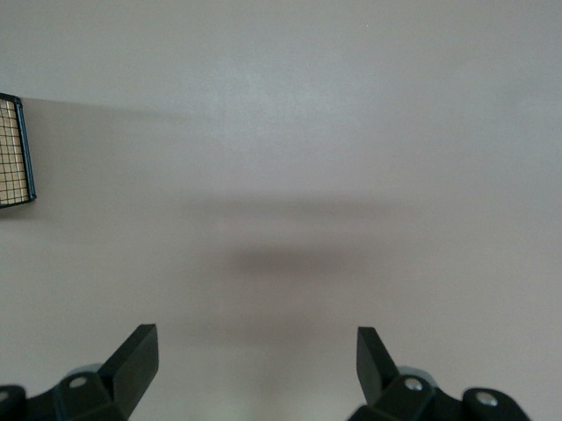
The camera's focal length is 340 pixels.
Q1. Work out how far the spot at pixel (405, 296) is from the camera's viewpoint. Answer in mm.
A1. 571 mm

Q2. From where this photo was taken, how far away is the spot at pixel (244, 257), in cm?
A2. 55.4 cm

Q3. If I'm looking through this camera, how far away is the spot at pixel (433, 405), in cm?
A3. 9.9 cm

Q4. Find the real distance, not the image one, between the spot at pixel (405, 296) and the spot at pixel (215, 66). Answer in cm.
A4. 47.5 cm

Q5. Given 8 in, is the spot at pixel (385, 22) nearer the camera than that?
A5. no

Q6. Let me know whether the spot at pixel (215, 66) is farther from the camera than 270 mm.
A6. yes

